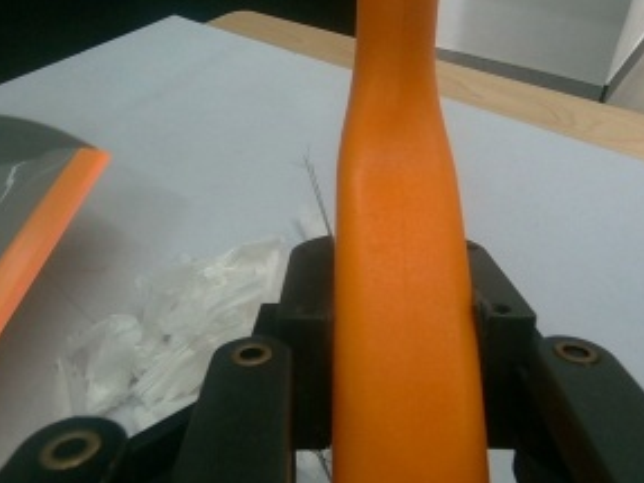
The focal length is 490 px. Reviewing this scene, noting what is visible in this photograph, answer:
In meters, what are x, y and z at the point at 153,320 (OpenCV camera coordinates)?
(-0.073, 0.034, 0.215)

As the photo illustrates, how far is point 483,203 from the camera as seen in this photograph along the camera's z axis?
296 mm

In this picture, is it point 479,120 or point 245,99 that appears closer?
point 479,120

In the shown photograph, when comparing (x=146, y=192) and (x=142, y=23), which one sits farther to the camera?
(x=142, y=23)

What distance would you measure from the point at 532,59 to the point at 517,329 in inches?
68.94

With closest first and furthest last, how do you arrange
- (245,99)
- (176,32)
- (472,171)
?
1. (472,171)
2. (245,99)
3. (176,32)

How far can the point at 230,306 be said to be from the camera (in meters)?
0.203

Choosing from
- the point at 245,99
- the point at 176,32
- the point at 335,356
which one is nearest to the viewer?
the point at 335,356

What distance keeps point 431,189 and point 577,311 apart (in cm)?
18.4

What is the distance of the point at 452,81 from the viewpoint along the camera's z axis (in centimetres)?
44.4

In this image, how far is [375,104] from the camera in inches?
3.92

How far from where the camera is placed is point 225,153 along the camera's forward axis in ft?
1.170

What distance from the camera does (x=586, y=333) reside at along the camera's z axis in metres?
0.224

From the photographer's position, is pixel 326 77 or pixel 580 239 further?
pixel 326 77

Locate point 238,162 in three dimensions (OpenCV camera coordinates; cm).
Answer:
(-5.8, -5.5, 34.8)

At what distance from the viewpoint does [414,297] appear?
78mm

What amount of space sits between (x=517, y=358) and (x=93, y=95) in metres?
0.456

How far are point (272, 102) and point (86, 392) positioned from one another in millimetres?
268

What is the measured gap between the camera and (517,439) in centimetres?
7.6

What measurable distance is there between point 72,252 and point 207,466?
0.278 meters

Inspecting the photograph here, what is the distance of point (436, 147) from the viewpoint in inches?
3.72

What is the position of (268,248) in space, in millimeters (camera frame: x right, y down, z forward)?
(-25, 3, 228)
